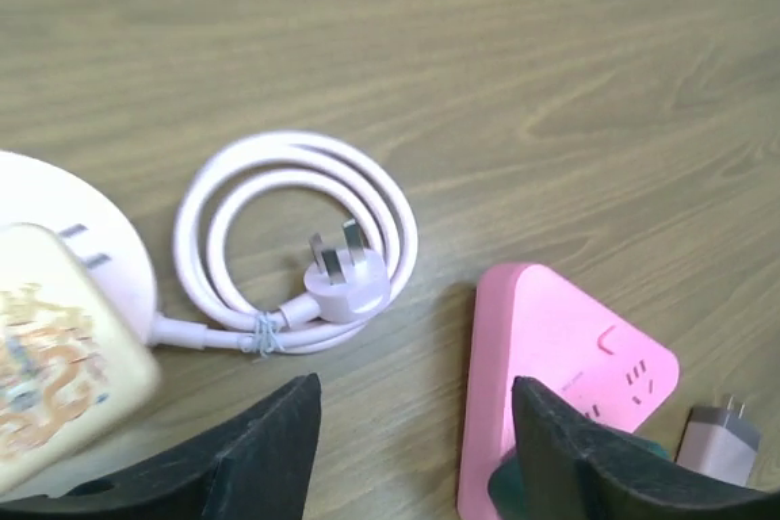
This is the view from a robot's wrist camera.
How far should the hand move laterally to line up with the white adapter at (x=721, y=443)? The TCP must translate sideways to align with the white adapter at (x=721, y=443), by 7.1 inches right.
Ignoring left-right and up-down, how far ahead of the fingers along the approach axis is the white adapter at (x=721, y=443)? To be level with the white adapter at (x=721, y=443), the gripper must still advance 2.6 inches.
